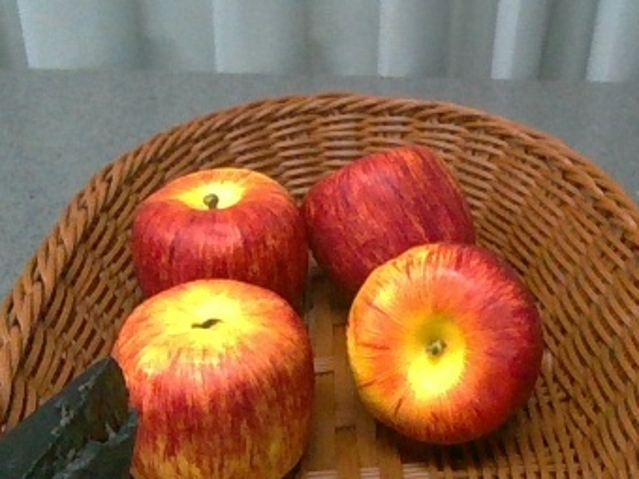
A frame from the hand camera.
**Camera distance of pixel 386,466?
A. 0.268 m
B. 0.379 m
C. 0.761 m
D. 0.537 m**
A

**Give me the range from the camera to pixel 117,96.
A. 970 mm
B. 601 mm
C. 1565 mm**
B

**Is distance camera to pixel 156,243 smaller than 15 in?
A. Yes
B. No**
A

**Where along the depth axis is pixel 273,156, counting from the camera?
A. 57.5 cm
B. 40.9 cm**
B

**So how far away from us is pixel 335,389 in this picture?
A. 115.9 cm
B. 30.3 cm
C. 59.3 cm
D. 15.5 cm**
B

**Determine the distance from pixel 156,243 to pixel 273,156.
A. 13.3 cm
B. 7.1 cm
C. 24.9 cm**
A

